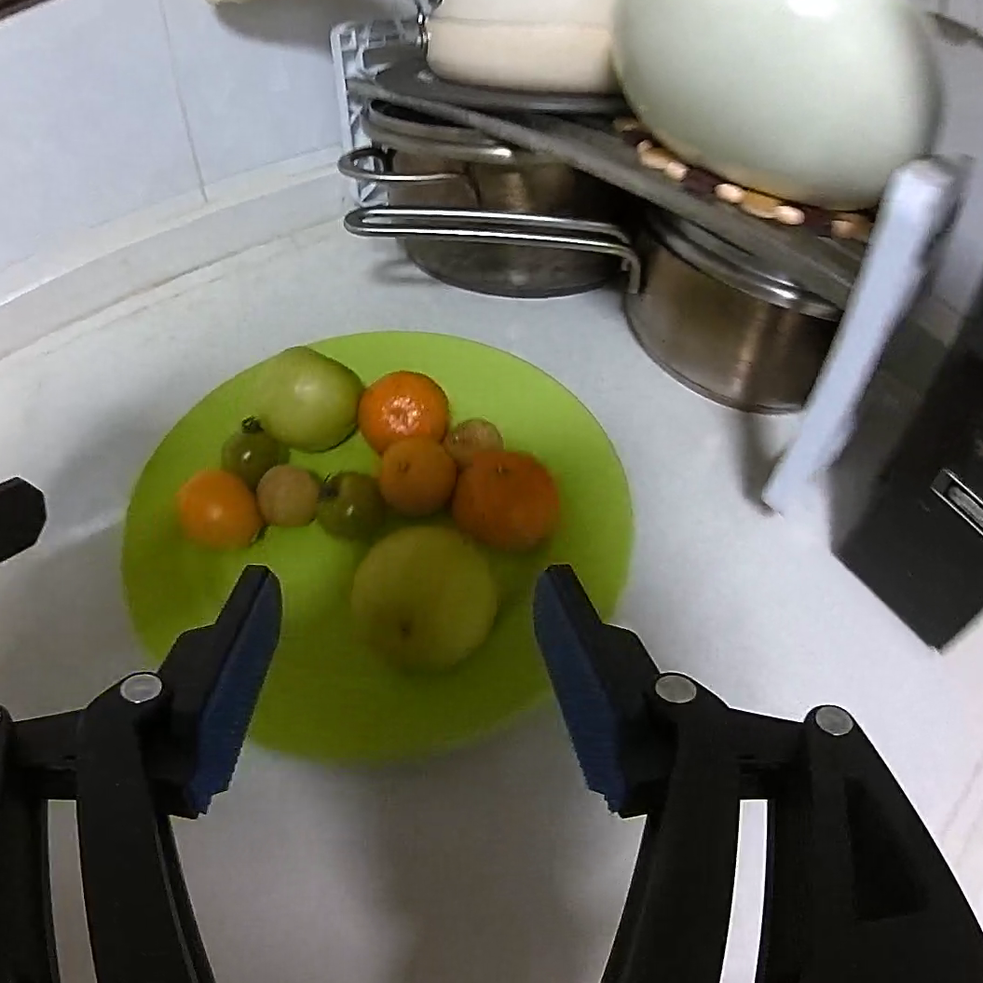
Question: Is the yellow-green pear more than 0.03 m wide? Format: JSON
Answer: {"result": true}

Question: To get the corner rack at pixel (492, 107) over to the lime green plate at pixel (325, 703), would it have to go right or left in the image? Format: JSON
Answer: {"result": "left"}

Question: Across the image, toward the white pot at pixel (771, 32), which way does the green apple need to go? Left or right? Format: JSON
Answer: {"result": "right"}

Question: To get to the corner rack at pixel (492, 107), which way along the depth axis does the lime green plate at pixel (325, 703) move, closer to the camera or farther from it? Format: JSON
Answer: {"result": "farther"}

